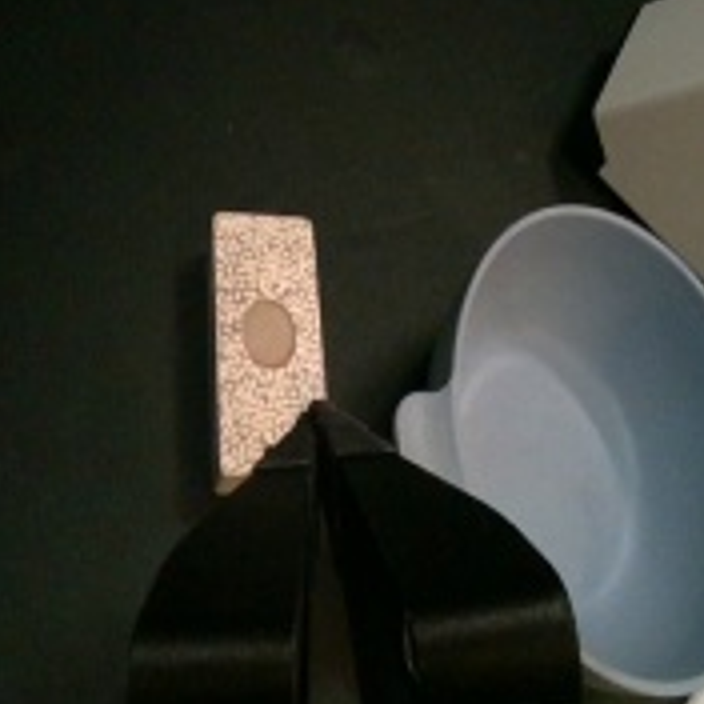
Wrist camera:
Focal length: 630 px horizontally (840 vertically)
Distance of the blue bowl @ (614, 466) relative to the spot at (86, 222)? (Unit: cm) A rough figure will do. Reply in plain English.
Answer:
In the real scene, the spot at (86, 222) and the blue bowl @ (614, 466) are separated by 23 cm, point to point.
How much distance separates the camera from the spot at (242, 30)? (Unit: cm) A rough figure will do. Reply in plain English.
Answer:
The spot at (242, 30) lies at roughly 29 cm from the camera.
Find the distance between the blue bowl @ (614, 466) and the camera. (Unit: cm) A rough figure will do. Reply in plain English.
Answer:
Looking through the camera, the blue bowl @ (614, 466) is about 26 cm away.
